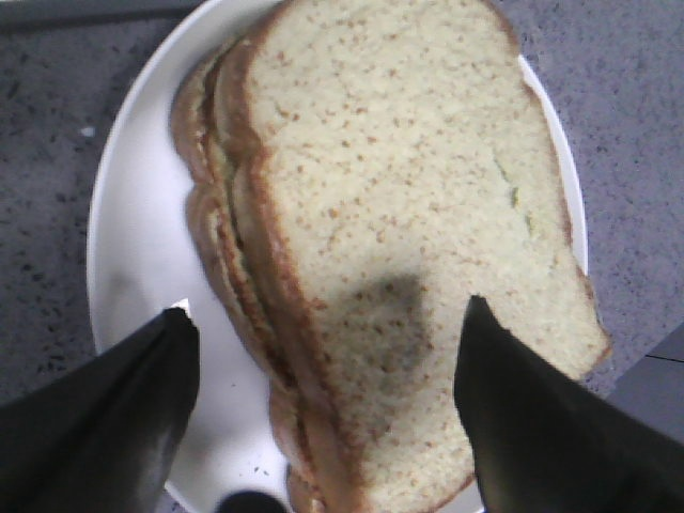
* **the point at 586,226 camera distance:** 25.0 cm
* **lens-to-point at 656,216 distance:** 28.3 cm
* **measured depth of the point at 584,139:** 25.1 cm
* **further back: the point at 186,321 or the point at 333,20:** The point at 333,20
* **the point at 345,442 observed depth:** 13.1 cm
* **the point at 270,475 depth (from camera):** 15.5 cm
